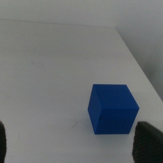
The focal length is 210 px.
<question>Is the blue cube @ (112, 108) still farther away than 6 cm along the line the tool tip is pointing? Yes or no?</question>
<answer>Yes</answer>
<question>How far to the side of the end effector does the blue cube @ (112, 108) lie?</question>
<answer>Right: 6.0 cm</answer>
